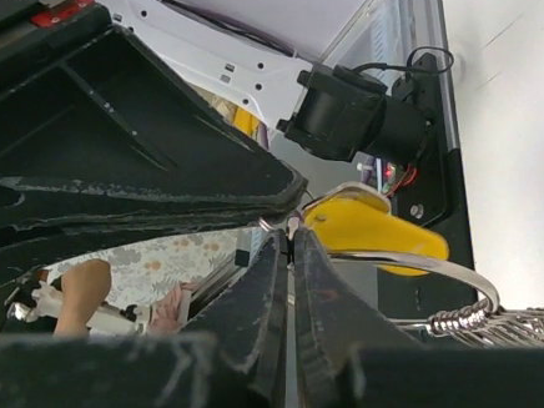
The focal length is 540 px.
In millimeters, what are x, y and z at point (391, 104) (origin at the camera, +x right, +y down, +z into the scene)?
(116, -97, 514)

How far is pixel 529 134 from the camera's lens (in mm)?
409

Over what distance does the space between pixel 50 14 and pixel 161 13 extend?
1.044 feet

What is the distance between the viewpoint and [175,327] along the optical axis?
1084mm

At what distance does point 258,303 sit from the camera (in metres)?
0.09

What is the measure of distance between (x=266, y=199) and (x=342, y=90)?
331 mm

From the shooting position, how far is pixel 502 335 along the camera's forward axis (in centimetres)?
20.8

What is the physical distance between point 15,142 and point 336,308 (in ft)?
0.39

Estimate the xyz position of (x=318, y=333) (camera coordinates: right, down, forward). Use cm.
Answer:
(0.7, 1.8, 7.6)

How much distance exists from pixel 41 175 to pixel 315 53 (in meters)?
0.77

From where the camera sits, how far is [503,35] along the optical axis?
1.534 feet

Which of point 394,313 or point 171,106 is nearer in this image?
point 171,106

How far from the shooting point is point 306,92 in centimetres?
48.7

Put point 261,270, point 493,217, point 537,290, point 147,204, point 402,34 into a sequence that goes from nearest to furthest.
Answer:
point 261,270, point 147,204, point 537,290, point 493,217, point 402,34

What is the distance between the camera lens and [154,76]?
0.18m

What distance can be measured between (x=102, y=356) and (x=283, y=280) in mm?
72

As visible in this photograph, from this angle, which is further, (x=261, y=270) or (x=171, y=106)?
(x=171, y=106)

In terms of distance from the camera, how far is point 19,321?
1.10 metres

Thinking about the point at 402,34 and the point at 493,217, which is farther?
the point at 402,34

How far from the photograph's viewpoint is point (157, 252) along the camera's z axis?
256.2cm

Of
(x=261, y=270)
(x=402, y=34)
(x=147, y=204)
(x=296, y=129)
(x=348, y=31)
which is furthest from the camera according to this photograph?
(x=348, y=31)

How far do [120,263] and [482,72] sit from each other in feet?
7.37

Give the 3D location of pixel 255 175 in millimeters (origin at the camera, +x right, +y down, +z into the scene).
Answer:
(-5, -9, 169)
